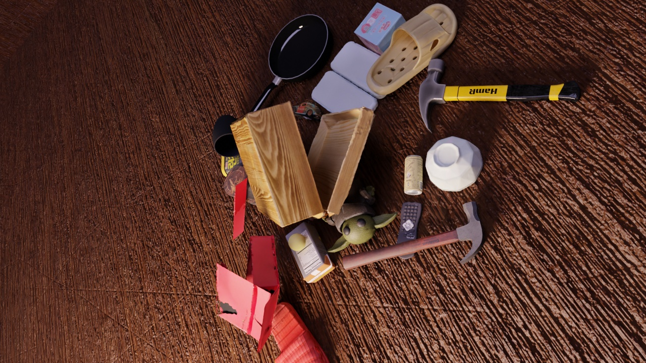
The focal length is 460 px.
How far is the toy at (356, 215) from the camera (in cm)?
103.4
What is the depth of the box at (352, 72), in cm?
117.9
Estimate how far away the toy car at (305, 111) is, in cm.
122.4
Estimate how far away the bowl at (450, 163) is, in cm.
95.3
